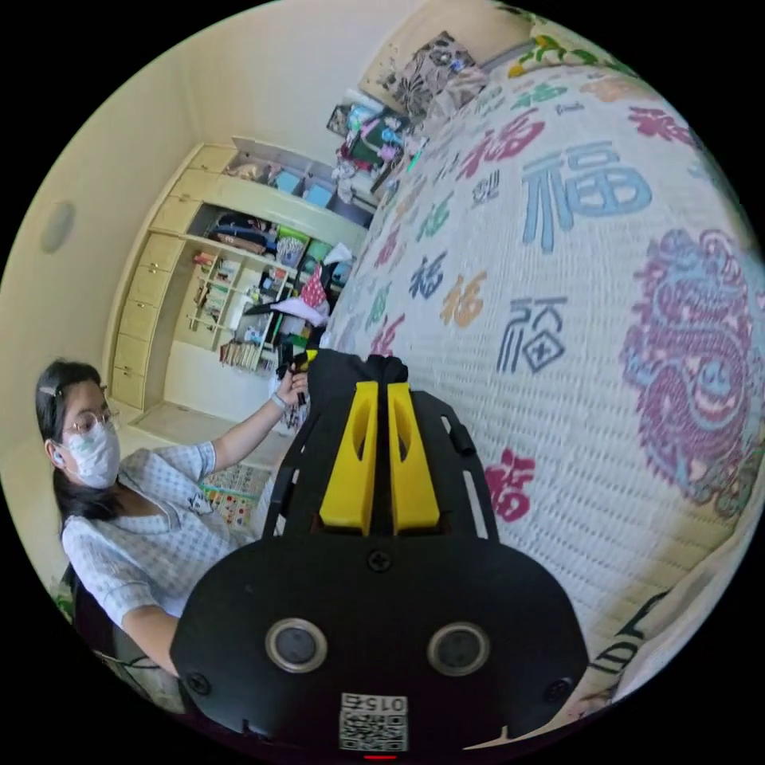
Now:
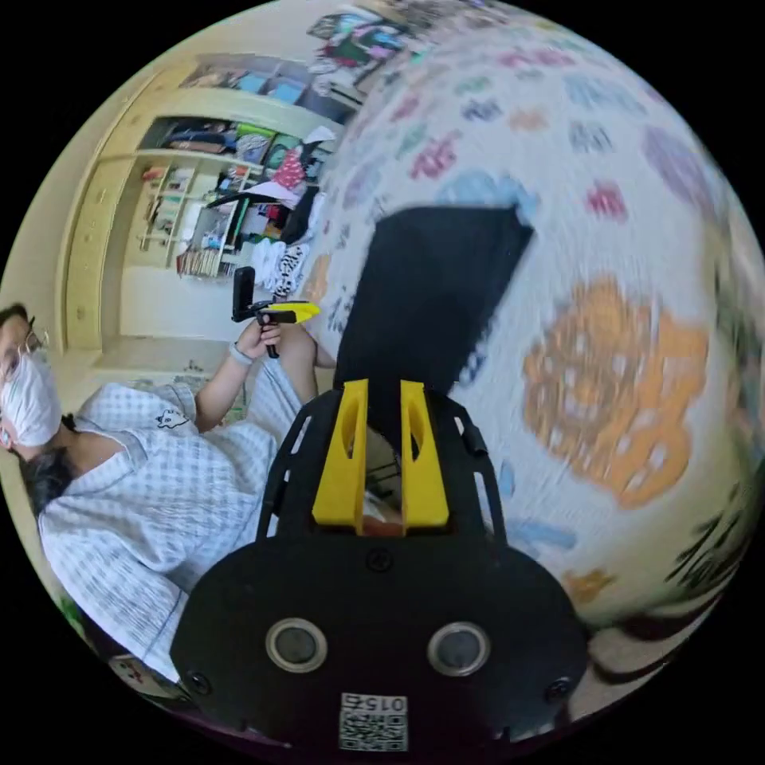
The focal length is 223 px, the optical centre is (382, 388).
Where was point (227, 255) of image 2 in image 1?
[266, 352]
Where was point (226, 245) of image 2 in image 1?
[266, 343]
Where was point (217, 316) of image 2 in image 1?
[255, 402]
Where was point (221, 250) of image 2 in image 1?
[261, 347]
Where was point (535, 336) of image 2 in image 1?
hidden
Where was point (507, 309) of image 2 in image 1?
hidden
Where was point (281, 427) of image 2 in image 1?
hidden
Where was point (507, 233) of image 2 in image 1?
hidden
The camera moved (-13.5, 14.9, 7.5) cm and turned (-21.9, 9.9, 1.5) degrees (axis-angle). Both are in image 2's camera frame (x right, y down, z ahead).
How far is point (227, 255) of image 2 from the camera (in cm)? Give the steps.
Same point in image 1: (266, 352)
Lens distortion: too large to triangulate
Depth by eye ≈ 154.8 cm
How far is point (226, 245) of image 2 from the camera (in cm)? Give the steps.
Same point in image 1: (266, 343)
Lens distortion: too large to triangulate
Depth by eye ≈ 150.1 cm
